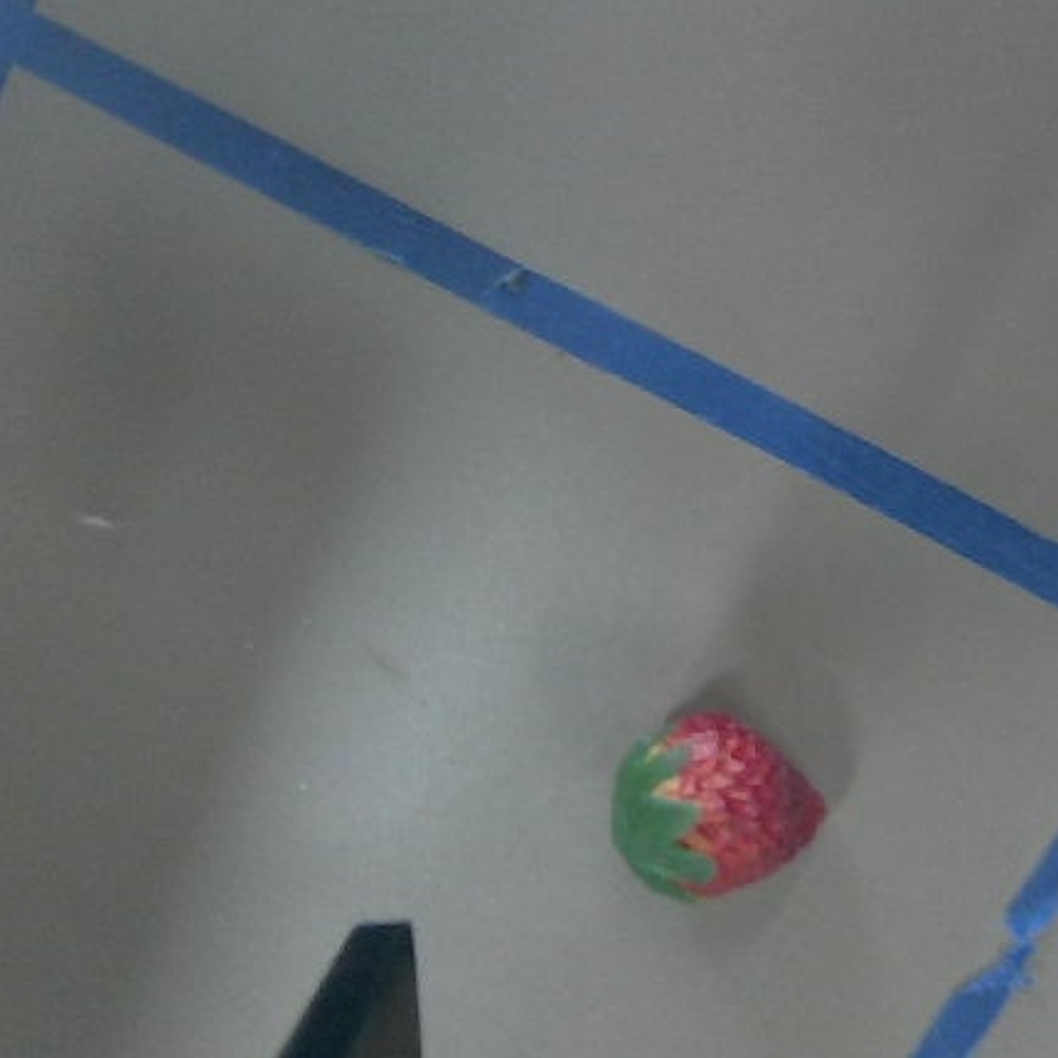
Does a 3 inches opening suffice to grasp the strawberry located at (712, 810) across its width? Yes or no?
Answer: yes
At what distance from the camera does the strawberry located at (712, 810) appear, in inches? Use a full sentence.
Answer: The range from the camera to the strawberry located at (712, 810) is 7.2 inches.
